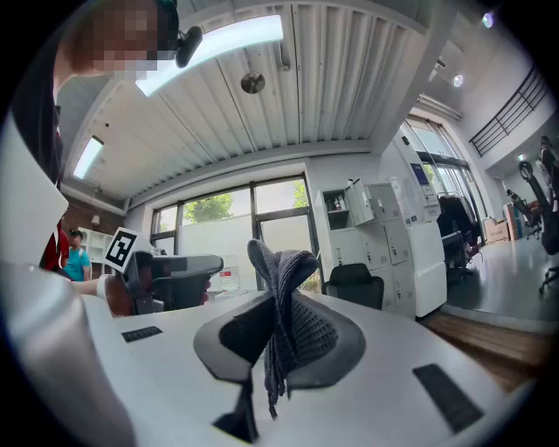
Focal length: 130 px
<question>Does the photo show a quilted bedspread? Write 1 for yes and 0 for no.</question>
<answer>0</answer>
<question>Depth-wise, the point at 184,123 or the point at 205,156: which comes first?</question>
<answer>Between the point at 184,123 and the point at 205,156, the one closer to the camera is the point at 184,123.</answer>
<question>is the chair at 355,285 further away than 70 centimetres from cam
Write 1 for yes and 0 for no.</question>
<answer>1</answer>
